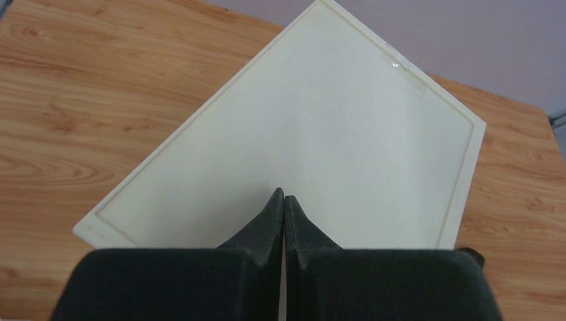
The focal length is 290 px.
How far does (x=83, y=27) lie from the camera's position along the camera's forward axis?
1.331ft

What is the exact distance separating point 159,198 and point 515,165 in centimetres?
73.6

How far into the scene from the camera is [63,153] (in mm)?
339

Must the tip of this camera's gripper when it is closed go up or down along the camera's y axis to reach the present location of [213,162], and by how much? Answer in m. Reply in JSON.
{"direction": "up", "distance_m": 0.019}

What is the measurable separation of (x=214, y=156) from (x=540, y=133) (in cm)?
85.7

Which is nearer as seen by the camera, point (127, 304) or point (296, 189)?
point (127, 304)

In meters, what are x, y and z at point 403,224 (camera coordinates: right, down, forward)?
(0.069, 0.036, 0.172)

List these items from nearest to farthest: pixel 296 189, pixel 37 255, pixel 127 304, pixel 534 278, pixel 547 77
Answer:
1. pixel 127 304
2. pixel 296 189
3. pixel 37 255
4. pixel 534 278
5. pixel 547 77

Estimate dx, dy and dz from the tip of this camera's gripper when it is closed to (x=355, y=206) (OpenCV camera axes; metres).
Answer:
(0.039, 0.006, 0.016)

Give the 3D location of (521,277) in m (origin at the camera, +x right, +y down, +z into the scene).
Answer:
(0.414, 0.202, 0.505)

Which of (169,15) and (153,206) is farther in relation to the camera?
(169,15)

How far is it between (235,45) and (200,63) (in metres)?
0.074

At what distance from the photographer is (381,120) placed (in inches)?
7.71

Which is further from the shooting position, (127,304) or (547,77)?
(547,77)

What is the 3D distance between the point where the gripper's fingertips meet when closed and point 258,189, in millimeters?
15

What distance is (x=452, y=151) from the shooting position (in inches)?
8.16

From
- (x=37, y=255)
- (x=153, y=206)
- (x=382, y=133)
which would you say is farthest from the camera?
(x=37, y=255)

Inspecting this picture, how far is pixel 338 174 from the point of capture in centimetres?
16.9

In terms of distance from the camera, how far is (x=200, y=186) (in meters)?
0.141

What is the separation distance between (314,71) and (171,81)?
30.2 cm

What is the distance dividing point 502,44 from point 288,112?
0.606 meters

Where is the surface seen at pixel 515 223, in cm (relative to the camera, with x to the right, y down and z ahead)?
(44.1, 11.5, 55.2)

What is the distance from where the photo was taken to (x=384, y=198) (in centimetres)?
17.4

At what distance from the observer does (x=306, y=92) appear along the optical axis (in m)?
0.184

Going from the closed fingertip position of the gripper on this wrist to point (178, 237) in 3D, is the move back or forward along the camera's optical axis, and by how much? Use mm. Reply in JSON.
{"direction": "back", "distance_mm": 20}

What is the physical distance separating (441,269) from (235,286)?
0.94 inches

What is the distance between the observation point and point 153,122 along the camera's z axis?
39.0cm
